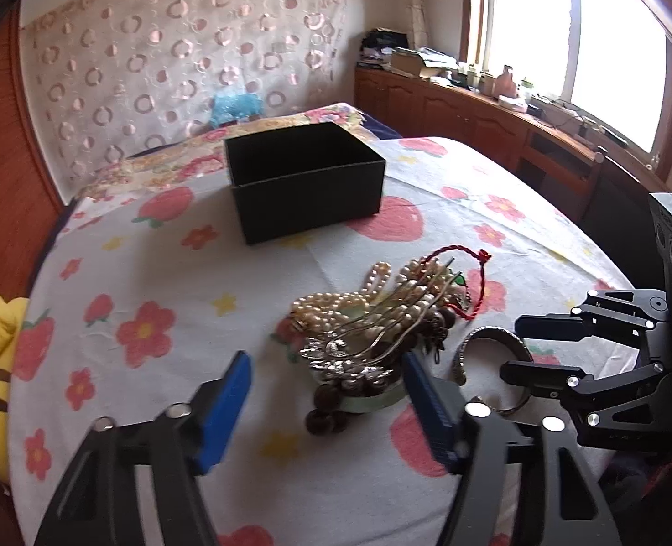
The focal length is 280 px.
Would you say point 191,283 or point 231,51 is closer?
point 191,283

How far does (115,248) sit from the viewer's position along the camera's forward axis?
23.0 cm

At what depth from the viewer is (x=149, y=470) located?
4.03 inches

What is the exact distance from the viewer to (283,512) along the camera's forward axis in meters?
0.099

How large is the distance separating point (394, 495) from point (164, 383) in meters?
0.150

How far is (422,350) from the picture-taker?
143 mm

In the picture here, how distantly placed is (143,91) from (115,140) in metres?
0.404

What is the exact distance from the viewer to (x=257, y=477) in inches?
4.38

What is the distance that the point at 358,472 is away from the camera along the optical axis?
116mm

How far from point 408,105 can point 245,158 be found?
1712 millimetres

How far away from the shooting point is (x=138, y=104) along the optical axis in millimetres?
1276

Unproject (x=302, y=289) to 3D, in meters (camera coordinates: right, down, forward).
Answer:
(-0.024, 0.012, 0.198)

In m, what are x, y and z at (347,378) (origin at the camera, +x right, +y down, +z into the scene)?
(0.005, 0.048, 0.121)

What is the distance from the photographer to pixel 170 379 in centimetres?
14.5

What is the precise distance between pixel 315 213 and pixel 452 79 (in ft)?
6.009

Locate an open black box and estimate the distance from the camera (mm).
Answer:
(306,192), 214 mm

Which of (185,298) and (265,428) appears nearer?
(265,428)

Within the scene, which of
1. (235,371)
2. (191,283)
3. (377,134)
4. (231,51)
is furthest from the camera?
(231,51)
